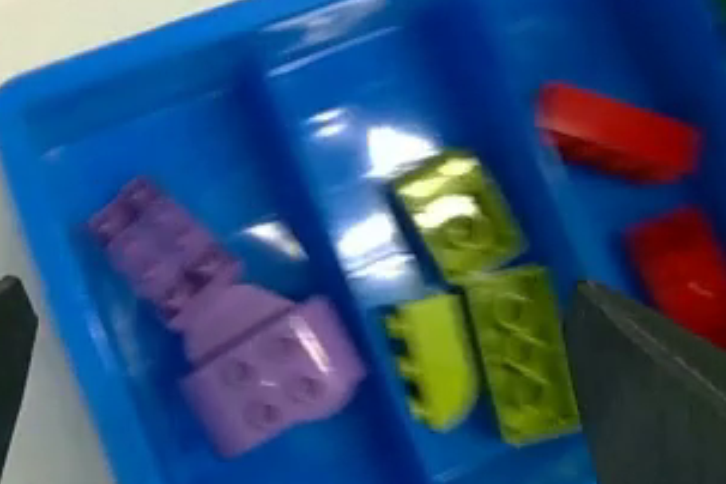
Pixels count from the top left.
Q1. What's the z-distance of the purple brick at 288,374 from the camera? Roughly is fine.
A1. 0.32 m

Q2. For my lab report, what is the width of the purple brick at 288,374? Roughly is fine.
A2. 0.04 m

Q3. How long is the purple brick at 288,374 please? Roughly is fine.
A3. 0.06 m

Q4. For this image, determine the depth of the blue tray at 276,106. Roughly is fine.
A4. 0.34 m

